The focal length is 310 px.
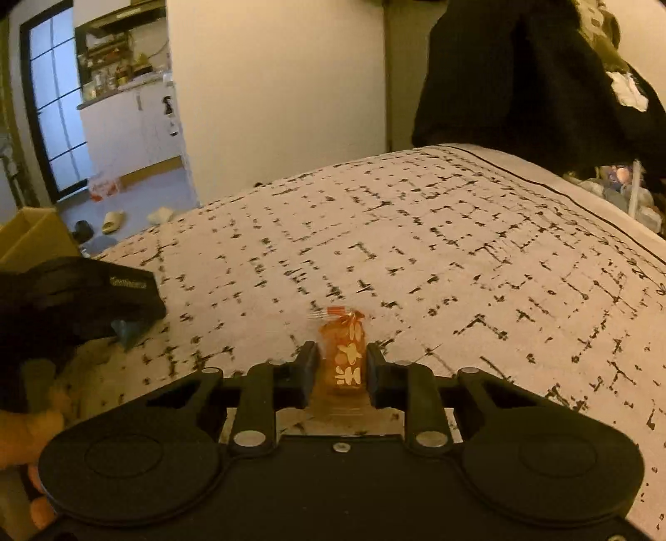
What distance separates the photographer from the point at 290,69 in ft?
3.48

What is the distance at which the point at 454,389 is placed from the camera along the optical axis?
8.2cm

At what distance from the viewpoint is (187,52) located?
2.728 ft

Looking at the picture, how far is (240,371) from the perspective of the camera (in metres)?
0.16

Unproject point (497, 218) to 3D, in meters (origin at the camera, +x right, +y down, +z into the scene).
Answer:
(0.142, -0.050, 0.256)

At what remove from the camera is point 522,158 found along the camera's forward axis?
37.7cm

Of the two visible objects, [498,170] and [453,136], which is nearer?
[498,170]

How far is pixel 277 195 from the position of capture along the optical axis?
12.91 inches

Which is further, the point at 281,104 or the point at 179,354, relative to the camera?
the point at 281,104

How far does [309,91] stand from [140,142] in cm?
155.4

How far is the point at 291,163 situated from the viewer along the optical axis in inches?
51.35

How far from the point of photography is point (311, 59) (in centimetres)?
107.2

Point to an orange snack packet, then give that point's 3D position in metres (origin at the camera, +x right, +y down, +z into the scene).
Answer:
[344,360], at (0.001, 0.035, 0.121)

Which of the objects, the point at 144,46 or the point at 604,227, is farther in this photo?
the point at 144,46

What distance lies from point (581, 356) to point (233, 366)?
0.20 m

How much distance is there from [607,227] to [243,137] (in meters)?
1.24

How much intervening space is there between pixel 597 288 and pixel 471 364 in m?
0.13

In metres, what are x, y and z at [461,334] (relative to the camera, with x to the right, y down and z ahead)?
(0.069, 0.035, 0.168)
